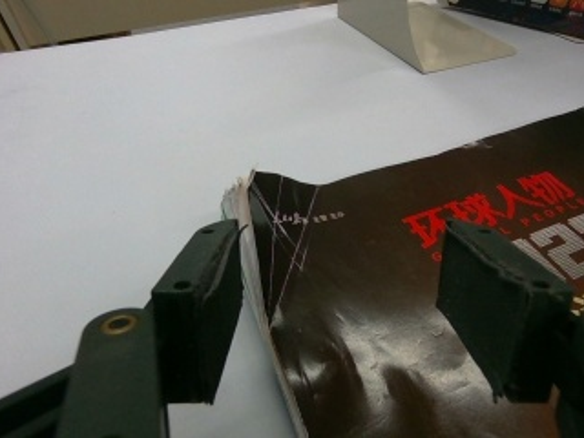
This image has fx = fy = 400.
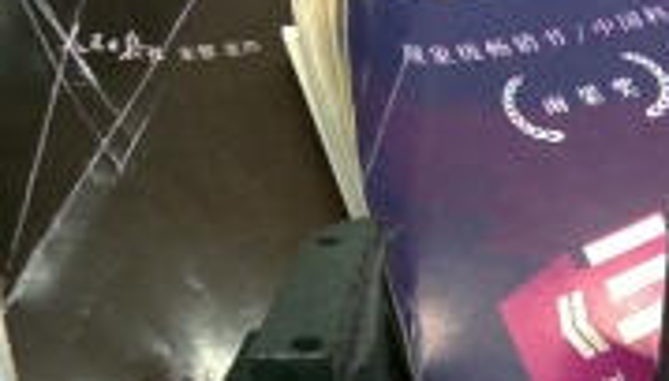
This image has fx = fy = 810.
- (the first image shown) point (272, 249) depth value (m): 0.136
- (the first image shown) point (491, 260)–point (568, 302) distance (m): 0.016
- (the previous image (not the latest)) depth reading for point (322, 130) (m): 0.220
